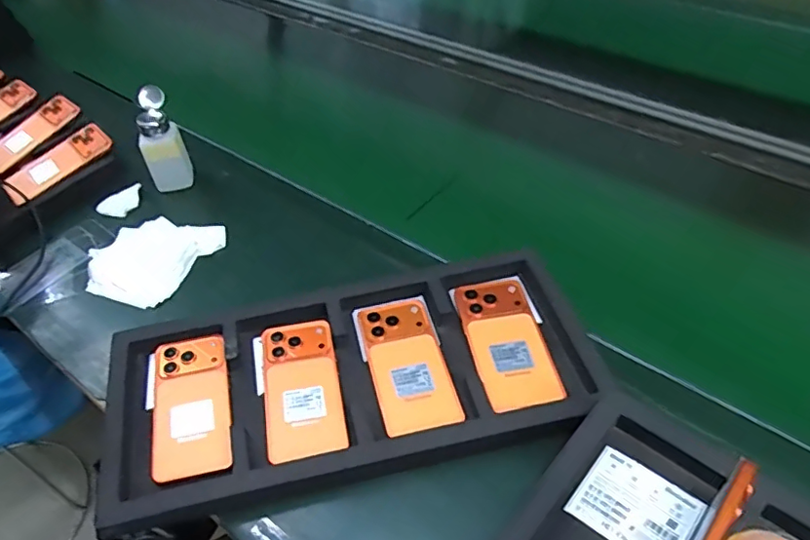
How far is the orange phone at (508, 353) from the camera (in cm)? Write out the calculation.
Edge pixels: (485, 281), (530, 407)
Physical size across the view: about 13.8 cm
Size in the image = sqrt((530 - 485)^2 + (407 - 281)^2) = 134 px
Focal length: about 550 px
Depth = focal length * physical size / size in the image = 550 * 13.8 / 134 = 56.6 cm
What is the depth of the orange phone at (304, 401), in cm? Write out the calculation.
Edge pixels: (291, 324), (310, 457)
Physical size across the view: about 13.5 cm
Size in the image = sqrt((310 - 291)^2 + (457 - 324)^2) = 134 px
Depth = focal length * physical size / size in the image = 550 * 13.5 / 134 = 55.4 cm
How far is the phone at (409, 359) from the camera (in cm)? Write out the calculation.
Edge pixels: (389, 302), (427, 430)
Physical size across the view: about 13.6 cm
Size in the image = sqrt((427 - 389)^2 + (430 - 302)^2) = 134 px
Depth = focal length * physical size / size in the image = 550 * 13.6 / 134 = 55.8 cm
